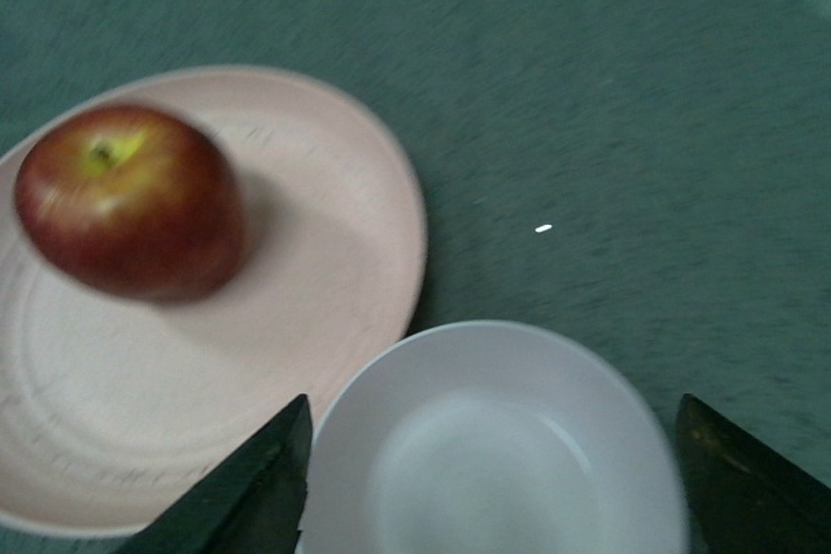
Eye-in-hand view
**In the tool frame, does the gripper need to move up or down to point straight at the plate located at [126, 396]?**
down

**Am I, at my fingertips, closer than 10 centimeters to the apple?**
no

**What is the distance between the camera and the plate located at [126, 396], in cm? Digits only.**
25.4

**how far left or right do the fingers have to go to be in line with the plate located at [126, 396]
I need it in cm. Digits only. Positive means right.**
-15.5

